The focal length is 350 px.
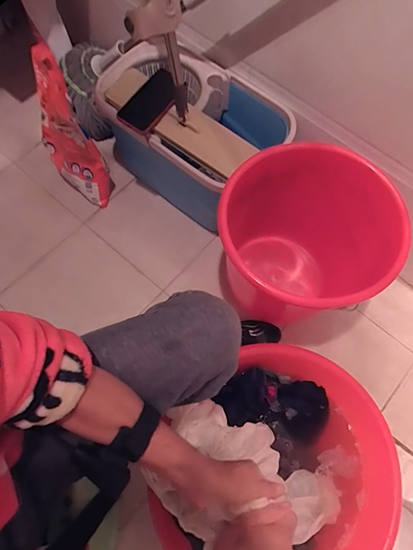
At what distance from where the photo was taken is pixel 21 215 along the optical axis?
1052 millimetres

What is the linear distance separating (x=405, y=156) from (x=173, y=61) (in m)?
0.54

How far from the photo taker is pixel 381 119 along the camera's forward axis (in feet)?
2.42

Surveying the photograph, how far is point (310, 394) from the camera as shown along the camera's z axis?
0.77 metres

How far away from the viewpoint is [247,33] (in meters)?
0.81

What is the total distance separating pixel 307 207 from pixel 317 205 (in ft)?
0.08

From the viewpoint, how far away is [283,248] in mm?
948

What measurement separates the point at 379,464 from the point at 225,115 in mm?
936

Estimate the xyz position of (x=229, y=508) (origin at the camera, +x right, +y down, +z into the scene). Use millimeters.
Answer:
(27, 273, 390)

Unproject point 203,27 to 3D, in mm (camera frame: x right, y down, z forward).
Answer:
(-6, -539, 796)

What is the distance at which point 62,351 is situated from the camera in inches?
12.84

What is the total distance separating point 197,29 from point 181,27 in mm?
60

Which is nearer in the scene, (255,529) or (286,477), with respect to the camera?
(255,529)

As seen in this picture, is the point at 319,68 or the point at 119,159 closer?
the point at 319,68

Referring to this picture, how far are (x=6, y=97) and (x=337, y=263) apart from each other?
1.11 metres

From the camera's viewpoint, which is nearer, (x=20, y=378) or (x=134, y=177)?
(x=20, y=378)

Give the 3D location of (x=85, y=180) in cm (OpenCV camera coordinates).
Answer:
(-32.1, -24.9, 94.4)

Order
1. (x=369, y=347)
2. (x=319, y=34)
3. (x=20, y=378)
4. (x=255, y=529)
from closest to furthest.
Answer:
(x=20, y=378), (x=255, y=529), (x=319, y=34), (x=369, y=347)

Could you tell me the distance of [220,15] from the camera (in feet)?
2.52

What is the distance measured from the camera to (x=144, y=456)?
0.36m

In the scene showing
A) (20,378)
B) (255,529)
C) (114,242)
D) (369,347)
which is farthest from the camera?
(114,242)

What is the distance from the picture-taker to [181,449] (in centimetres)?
37.5

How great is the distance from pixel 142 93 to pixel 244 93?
10.81 inches
